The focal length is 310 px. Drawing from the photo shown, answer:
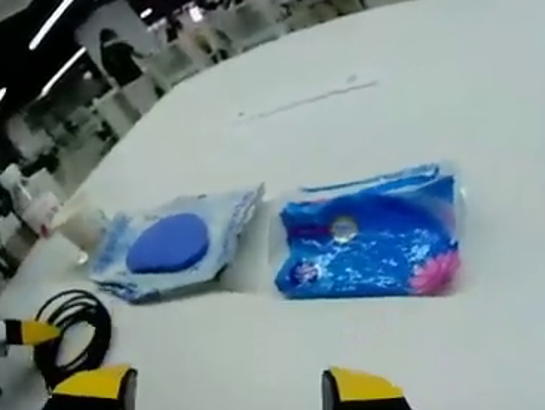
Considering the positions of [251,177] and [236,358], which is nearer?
[236,358]

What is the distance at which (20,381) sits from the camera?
9.88 inches

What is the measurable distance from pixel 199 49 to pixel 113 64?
1.096 meters

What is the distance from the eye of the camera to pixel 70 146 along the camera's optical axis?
4.247 metres

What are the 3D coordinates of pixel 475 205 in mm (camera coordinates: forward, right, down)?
(199, 153, -2)

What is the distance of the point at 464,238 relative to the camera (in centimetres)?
18.6

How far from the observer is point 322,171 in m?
0.309

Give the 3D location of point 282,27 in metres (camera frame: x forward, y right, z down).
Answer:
(3.369, 0.201, -2.137)

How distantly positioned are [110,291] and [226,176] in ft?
0.652

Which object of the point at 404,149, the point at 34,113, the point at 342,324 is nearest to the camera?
the point at 342,324

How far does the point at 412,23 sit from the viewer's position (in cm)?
56.6

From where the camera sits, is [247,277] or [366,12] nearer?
[247,277]

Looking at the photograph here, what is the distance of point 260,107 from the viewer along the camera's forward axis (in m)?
0.522

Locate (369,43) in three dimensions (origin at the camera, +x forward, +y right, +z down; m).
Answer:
(0.555, 0.205, -0.322)

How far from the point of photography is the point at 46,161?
406.5 centimetres

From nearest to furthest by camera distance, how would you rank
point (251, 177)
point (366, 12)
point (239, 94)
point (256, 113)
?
point (251, 177)
point (256, 113)
point (239, 94)
point (366, 12)

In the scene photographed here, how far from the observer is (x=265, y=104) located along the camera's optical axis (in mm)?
519

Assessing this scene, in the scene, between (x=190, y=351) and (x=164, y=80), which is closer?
(x=190, y=351)

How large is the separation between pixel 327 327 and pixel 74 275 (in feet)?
1.228

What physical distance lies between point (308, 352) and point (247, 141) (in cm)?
32.2

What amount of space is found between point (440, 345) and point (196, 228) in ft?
0.788

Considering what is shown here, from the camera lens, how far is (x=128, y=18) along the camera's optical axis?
12.495ft

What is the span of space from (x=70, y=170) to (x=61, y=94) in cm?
127.1
